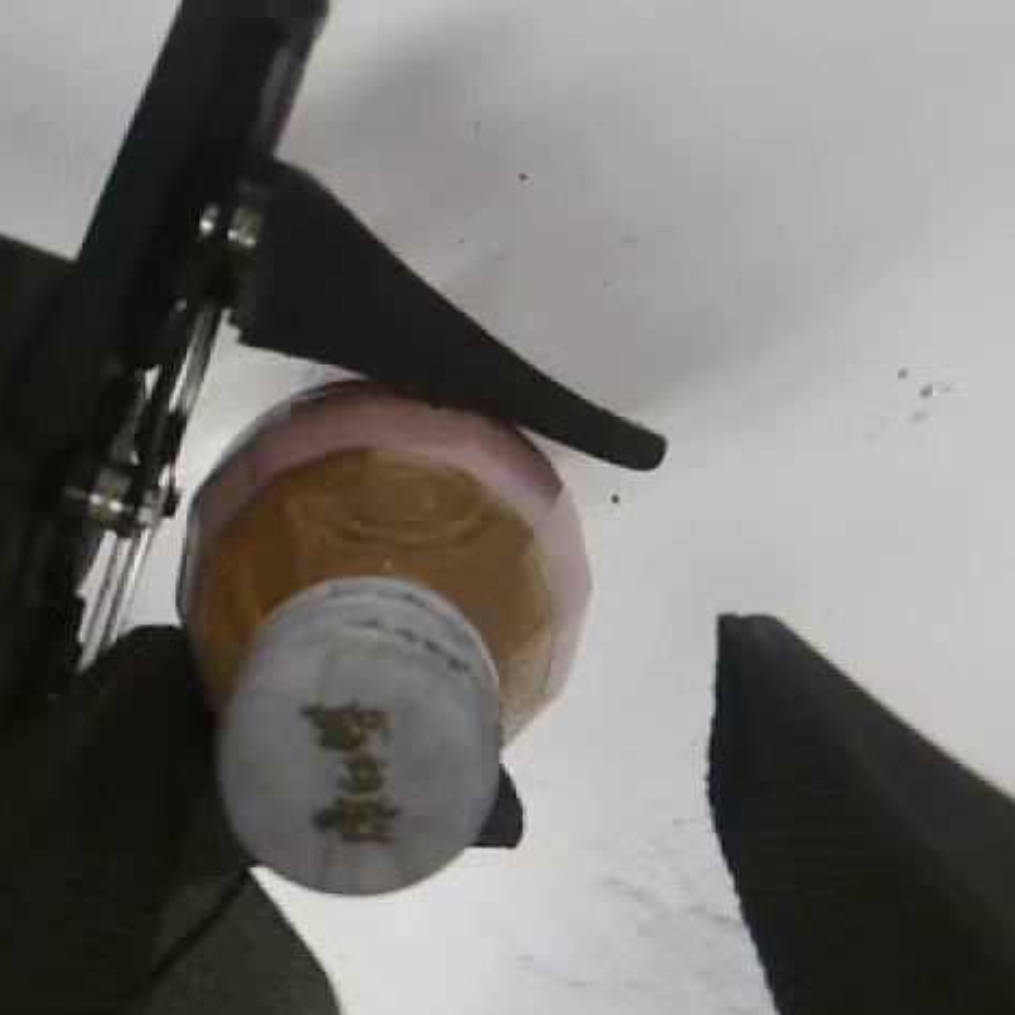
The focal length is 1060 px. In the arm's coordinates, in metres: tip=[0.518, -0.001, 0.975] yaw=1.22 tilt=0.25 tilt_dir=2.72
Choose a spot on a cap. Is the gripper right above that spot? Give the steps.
Cap: at (358, 744)
Where the gripper would land: (459, 704)
Gap right in the image: about -0.010 m
Gap up in the image: about 0.007 m (measured parallel to the ground, though from here the point appears below the landing spot)
Image right, in the arm's axes = (cos(yaw), sin(yaw)) = (cos(1.22), sin(1.22)) = (0.344, 0.939)
Image up, in the arm's axes = (-sin(yaw), cos(yaw)) = (-0.939, 0.344)
Move = gap right * image right + gap up * image up = -0.010 * (0.344, 0.939) + 0.007 * (-0.939, 0.344) = (-0.010, -0.007) m
Goal = tip + move = (0.518, -0.001) + (-0.010, -0.007) = (0.508, -0.008) m
Length of the move = sqrt((-0.010)^2 + (-0.007)^2) = 0.012 m
Lined up (within 0.02 m)? 0.012 < 0.02, so yes
